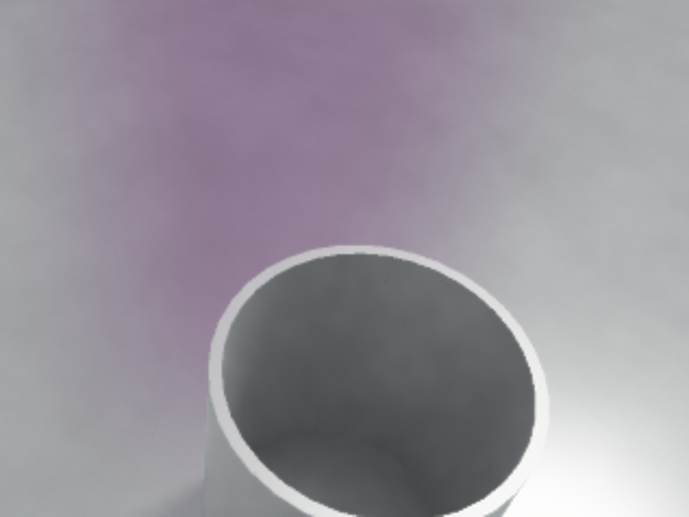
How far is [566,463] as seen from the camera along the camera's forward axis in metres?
0.301

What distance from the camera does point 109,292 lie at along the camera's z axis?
322 millimetres

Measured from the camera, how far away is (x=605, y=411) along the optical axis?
0.319m

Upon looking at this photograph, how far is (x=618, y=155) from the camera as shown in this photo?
427 millimetres

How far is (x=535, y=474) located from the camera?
29.7 centimetres

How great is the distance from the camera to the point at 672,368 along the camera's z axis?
338 mm

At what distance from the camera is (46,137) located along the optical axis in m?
0.376

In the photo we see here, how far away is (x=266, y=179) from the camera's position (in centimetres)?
37.8
